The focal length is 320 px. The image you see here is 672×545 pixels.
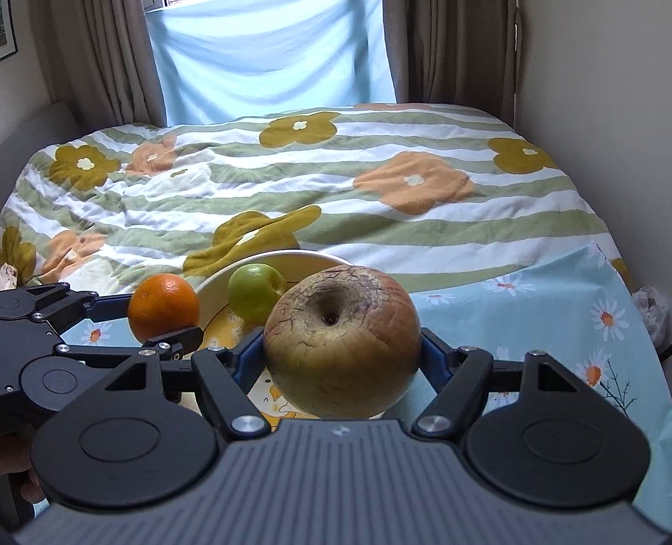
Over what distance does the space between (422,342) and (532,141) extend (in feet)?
4.289

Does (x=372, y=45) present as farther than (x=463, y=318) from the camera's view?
Yes

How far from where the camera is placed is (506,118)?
1.122 metres

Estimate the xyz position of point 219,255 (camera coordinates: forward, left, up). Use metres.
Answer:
(0.636, 0.244, 0.034)

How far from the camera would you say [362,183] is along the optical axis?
755 mm

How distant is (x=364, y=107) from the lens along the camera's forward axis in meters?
1.078

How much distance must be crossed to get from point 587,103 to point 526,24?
46.5 centimetres

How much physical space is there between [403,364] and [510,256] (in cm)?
53.0

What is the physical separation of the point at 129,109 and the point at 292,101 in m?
0.833

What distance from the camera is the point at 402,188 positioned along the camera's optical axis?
0.717m

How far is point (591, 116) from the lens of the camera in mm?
641

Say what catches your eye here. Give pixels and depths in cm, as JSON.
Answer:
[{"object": "striped flower quilt", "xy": [336, 200], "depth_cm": 70.7}]

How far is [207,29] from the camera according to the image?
104.2 centimetres

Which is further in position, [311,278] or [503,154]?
[503,154]

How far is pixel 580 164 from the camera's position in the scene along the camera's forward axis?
0.768 m

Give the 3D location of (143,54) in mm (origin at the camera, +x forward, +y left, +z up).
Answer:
(1005, 905, 999)

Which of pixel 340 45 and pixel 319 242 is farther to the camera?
pixel 340 45

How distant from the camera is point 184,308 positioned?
0.202 m
